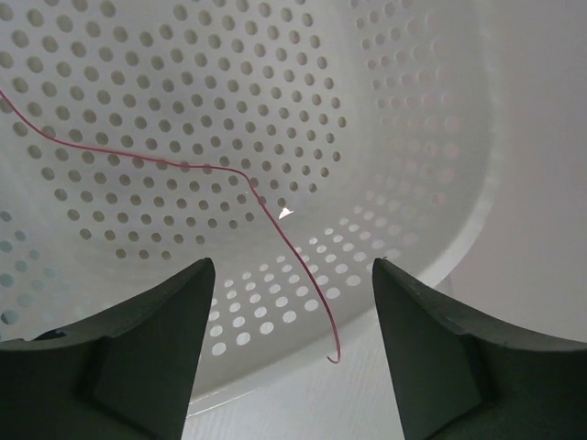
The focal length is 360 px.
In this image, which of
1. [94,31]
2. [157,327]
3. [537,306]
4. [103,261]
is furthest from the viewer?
[537,306]

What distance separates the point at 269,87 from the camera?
202 millimetres

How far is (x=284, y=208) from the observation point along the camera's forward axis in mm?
221

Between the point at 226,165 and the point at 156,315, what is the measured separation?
12.8 cm

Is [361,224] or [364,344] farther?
[364,344]

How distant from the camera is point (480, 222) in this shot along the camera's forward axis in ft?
0.516

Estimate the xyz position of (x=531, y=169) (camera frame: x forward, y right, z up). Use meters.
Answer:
(0.260, 0.172, 0.041)

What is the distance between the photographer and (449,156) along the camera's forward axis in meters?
0.169

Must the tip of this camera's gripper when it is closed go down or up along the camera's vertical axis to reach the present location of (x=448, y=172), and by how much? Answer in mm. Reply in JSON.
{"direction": "up", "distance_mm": 42}

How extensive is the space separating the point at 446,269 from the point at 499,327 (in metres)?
0.083

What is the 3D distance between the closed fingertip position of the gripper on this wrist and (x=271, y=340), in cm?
3.6

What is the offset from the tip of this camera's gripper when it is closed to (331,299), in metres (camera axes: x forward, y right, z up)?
(0.018, 0.018, -0.017)

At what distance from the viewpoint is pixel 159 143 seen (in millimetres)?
194

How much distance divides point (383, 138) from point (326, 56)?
5.8 centimetres

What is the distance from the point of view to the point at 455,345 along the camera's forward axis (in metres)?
0.074

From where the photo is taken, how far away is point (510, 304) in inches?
10.34

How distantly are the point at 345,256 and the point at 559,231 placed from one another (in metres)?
0.177

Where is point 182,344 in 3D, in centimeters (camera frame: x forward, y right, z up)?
(11.2, -3.6, -3.7)

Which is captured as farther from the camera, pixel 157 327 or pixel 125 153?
pixel 125 153

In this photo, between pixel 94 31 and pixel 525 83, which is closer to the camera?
pixel 94 31

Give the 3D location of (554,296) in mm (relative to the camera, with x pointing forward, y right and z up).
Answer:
(222, 162, -44)

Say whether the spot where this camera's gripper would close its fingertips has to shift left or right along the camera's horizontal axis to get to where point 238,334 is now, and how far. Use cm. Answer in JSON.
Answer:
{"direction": "left", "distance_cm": 2.5}

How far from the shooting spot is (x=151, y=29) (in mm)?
181

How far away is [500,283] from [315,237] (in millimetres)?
152

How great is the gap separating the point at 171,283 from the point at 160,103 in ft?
0.386

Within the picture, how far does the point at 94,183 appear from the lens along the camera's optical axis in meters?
0.190

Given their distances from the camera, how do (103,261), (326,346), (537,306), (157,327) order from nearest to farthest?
(157,327) → (326,346) → (103,261) → (537,306)
